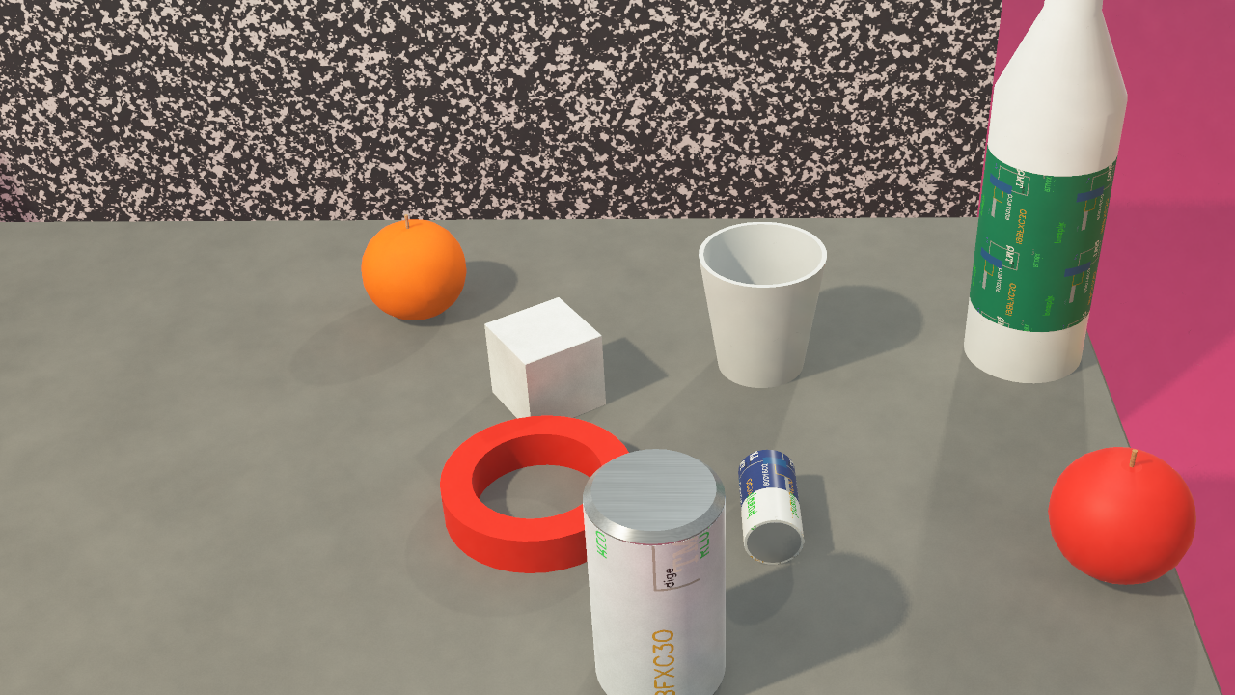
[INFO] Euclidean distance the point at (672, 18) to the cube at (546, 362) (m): 0.58
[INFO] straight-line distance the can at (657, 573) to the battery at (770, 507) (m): 0.15
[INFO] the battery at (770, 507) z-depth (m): 0.76
